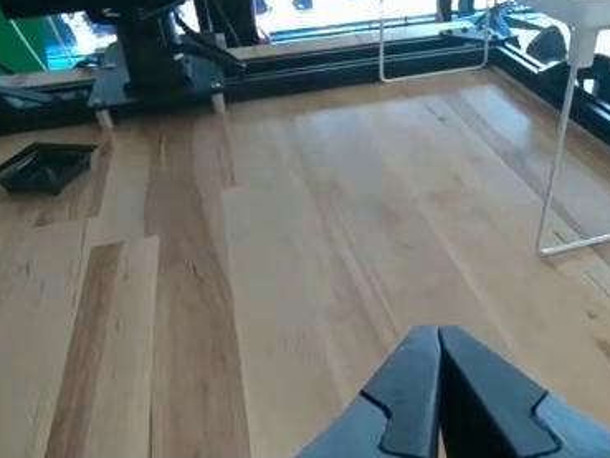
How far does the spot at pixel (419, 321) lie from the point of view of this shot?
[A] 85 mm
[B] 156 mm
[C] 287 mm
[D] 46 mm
C
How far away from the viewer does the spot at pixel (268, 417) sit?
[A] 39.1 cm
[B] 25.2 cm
B
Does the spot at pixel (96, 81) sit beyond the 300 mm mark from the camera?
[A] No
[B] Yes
B
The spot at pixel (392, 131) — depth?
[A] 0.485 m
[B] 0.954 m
A
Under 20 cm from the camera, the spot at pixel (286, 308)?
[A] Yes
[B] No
B
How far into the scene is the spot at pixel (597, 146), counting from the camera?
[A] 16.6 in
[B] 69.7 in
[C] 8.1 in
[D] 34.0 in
A
